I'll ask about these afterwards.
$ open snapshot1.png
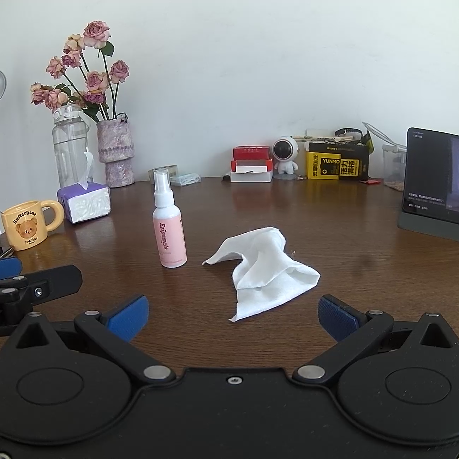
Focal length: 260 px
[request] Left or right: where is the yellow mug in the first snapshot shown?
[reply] left
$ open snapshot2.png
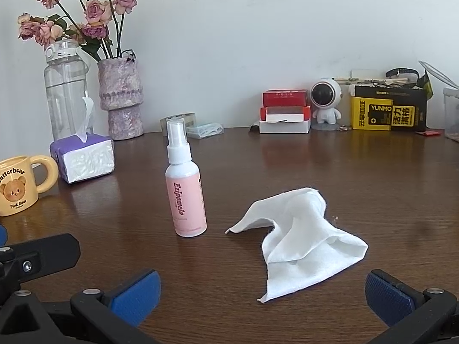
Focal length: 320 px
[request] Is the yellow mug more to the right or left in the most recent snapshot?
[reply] left
